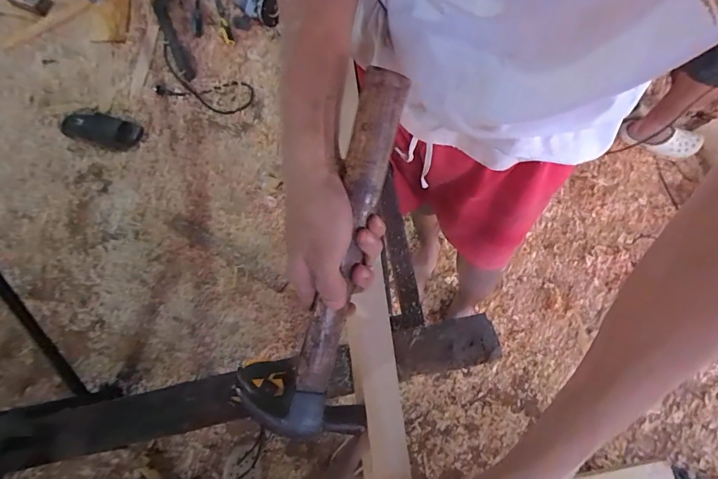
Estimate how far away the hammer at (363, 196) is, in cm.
34.6
